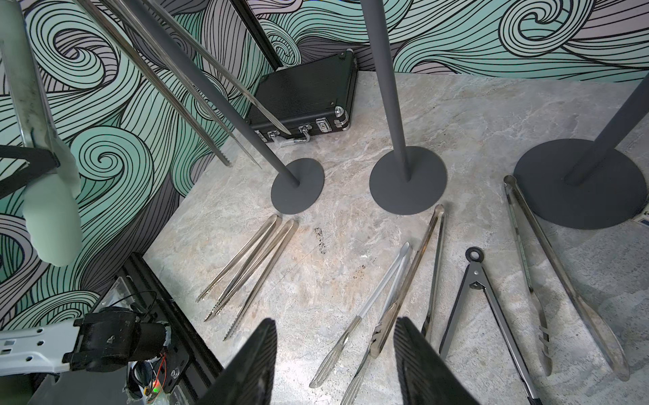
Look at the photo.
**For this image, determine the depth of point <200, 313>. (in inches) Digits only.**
18.8

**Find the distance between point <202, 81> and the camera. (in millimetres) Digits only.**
293

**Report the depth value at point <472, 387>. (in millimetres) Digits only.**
282

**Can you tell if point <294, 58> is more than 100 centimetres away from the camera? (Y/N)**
N

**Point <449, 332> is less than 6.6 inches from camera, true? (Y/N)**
N

